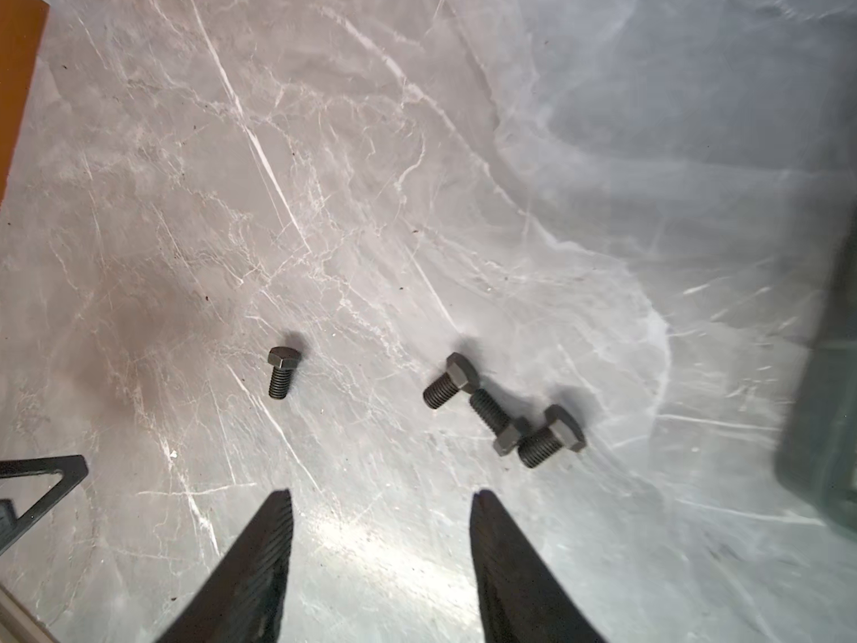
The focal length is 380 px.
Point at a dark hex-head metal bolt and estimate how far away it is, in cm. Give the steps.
Pixel: (561, 434)
Edges: (520, 444), (577, 423)
Size in the image = sqrt((577 - 520)^2 + (444 - 423)^2) = 61 px
True size ≈ 3.1 cm
Distance = focal length * true size / size in the image = 380 * 3.1 / 61 = 19.3 cm
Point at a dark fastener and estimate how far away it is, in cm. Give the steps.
Pixel: (459, 379)
Edges: (436, 408), (469, 362)
Size in the image = sqrt((469 - 436)^2 + (408 - 362)^2) = 57 px
True size ≈ 3.5 cm
Distance = focal length * true size / size in the image = 380 * 3.5 / 57 = 23.3 cm
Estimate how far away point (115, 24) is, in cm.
44.7
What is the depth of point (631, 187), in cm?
21.7
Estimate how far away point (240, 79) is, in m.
0.353
